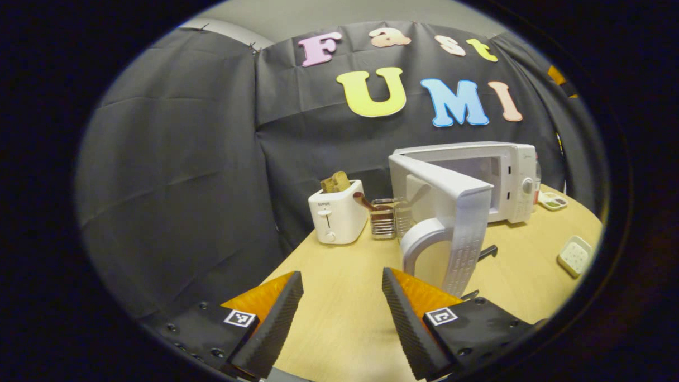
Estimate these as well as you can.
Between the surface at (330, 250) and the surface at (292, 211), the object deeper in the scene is the surface at (292, 211).
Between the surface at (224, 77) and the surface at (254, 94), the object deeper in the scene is the surface at (254, 94).
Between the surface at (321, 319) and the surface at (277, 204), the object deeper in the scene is the surface at (277, 204).
